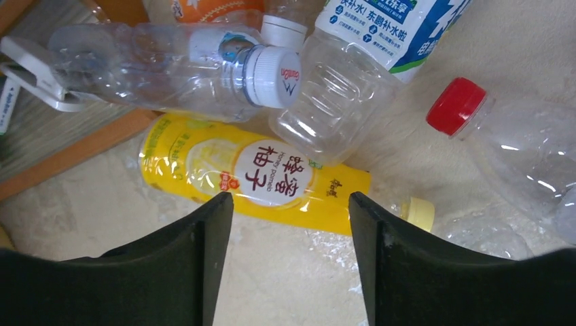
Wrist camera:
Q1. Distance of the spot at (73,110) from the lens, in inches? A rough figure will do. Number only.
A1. 11

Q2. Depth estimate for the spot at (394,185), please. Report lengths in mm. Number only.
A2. 226

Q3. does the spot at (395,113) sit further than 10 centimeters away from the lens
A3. yep

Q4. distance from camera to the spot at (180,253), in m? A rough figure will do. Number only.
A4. 0.08

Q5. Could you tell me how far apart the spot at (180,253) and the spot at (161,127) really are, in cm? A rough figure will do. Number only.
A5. 16

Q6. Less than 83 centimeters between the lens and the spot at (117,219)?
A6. yep

